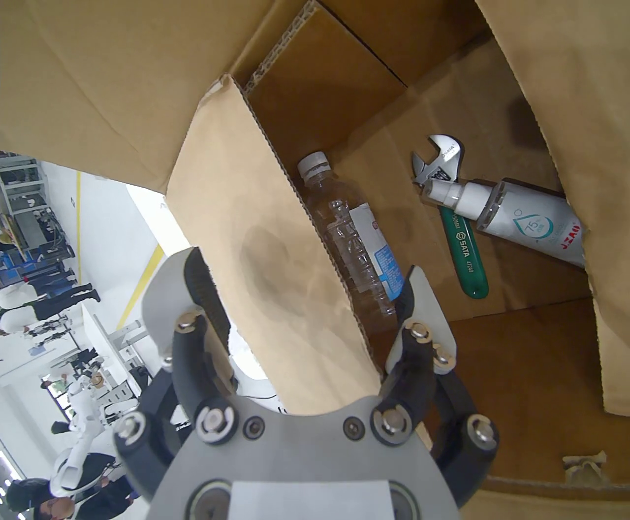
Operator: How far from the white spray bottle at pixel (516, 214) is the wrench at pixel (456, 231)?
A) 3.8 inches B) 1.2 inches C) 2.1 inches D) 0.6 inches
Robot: C
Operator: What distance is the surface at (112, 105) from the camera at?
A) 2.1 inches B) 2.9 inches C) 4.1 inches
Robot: C
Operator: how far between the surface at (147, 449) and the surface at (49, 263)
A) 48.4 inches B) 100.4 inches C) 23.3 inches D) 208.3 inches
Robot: D
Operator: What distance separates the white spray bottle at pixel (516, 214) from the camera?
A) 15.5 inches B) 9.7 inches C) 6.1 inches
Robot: C
